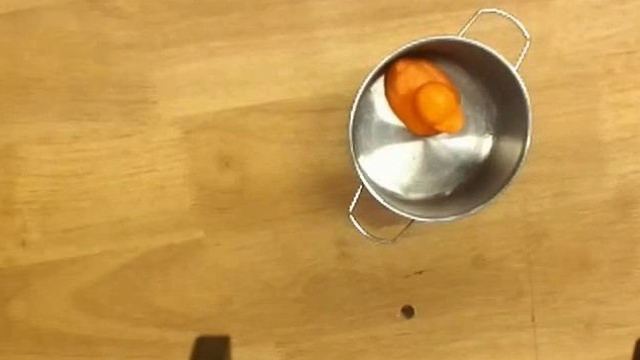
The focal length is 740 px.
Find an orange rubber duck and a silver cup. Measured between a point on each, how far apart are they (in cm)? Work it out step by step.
Orange rubber duck: at (422, 100), depth ~ 41.8 cm
Silver cup: at (505, 124), depth ~ 42.7 cm
Gap in the image plane ~ 5.1 cm
Depth gap = 42.7 - 41.8 = 0.9 cm
Straight-line distance = sqrt(gap in the image plane**2 + depth gap**2) = sqrt(5.1**2 + 0.9**2) = 5.2 cm
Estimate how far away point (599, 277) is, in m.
0.474
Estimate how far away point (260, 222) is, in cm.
47.3
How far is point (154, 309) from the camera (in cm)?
49.1
